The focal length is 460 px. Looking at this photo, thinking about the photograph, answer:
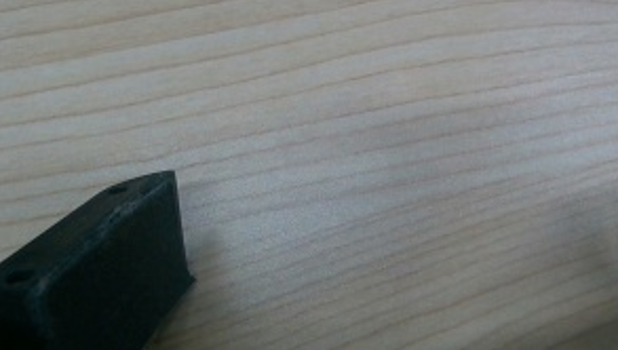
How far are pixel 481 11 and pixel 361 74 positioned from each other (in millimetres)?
40

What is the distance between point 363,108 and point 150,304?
0.211ft

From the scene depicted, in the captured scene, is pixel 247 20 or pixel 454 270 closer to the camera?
pixel 454 270

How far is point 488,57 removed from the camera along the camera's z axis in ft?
0.378

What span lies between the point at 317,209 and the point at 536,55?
0.232 feet

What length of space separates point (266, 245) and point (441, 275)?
0.124 feet

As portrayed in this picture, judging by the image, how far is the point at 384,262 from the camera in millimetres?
96

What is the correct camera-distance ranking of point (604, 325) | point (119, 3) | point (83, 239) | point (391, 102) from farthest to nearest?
1. point (119, 3)
2. point (391, 102)
3. point (604, 325)
4. point (83, 239)

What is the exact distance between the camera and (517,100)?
10.9 cm

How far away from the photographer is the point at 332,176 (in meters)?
0.106

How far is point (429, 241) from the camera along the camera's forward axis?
0.097 metres

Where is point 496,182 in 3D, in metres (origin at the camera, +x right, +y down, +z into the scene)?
(0.043, 0.002, 0.101)

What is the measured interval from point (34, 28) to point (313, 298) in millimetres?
107

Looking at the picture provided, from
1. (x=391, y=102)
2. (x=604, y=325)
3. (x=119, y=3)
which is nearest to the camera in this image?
(x=604, y=325)

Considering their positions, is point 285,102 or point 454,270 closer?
point 454,270

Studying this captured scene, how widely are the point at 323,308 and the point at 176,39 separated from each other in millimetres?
82

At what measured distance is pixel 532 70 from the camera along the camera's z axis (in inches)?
4.42

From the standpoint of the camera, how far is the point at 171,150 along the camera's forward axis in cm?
11.3

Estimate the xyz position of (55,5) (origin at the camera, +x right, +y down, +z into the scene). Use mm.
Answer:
(-70, -48, 137)

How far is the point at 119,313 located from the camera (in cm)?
7.0

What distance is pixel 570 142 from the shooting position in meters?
0.103

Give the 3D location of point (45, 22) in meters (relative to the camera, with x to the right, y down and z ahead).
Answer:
(-0.071, -0.042, 0.134)
